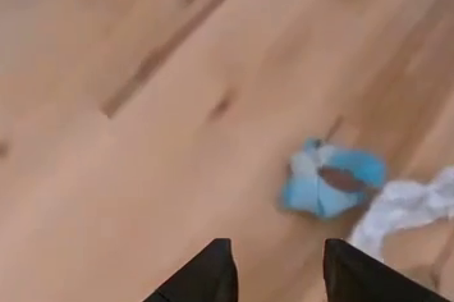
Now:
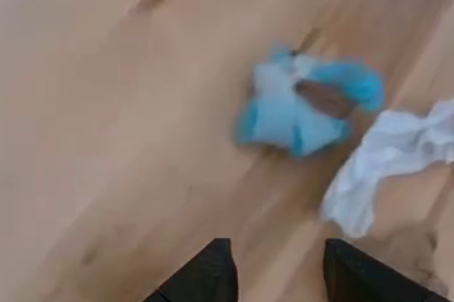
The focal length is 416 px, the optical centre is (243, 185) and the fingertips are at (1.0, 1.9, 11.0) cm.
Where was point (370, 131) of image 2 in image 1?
[378, 197]
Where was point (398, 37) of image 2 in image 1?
[411, 118]
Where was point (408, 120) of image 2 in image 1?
[412, 187]
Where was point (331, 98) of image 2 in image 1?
[344, 179]
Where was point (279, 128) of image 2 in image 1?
[307, 199]
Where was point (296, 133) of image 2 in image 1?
[319, 203]
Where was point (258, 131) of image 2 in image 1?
[293, 200]
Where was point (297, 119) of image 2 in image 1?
[319, 194]
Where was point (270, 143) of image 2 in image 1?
[302, 209]
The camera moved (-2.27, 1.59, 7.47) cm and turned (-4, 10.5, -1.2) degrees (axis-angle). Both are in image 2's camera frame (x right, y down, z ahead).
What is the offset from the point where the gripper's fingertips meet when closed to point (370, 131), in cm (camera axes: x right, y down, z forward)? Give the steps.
In image 1: (378, 197)
Lens distortion: small
Without the rotation = (378, 197) rotated by (4, -10.5, 1.2) degrees = (298, 170)
Shift in x = 298 - 370 = -72 px
Pixels from centre = 298 - 243 = 55 px
Depth = (focal length * move right - pixels from centre * move ahead) / shift = (416 * (-2.27) - 55 * 7.47) / (-72) = (-944.32 - 410.85) / (-72) = -1355.17 / (-72) = 18.8 cm
Right of the camera = (x - centre x) * depth / focal length = (370 - 243) * 18.8 / 416 = 5.7 cm
Down from the camera = (y - centre y) * depth / focal length = (131 - 185) * 18.8 / 416 = -2.4 cm
Offset = (right, down, depth) - fingertips = (5.7, -2.4, 18.8) - (1.0, 1.9, 11.0) = (4.7, -4.3, 7.8) cm
Is that point where the fingertips would close? no
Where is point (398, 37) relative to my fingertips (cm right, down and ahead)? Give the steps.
In image 1: (411, 118)
Lens distortion: small
Without the rotation = (411, 118) rotated by (4, -10.5, 1.2) degrees = (331, 95)
Shift in x = 331 - 398 = -67 px
Pixels from centre = 331 - 243 = 88 px
Depth = (focal length * move right - pixels from centre * move ahead) / shift = (416 * (-2.27) - 88 * 7.47) / (-67) = (-944.32 - 657.36) / (-67) = -1601.68 / (-67) = 23.9 cm
Right of the camera = (x - centre x) * depth / focal length = (398 - 243) * 23.9 / 416 = 8.9 cm
Down from the camera = (y - centre y) * depth / focal length = (37 - 185) * 23.9 / 416 = -8.5 cm
Offset = (right, down, depth) - fingertips = (8.9, -8.5, 23.9) - (1.0, 1.9, 11.0) = (7.9, -10.4, 12.9) cm
Is that point where the fingertips would close? no
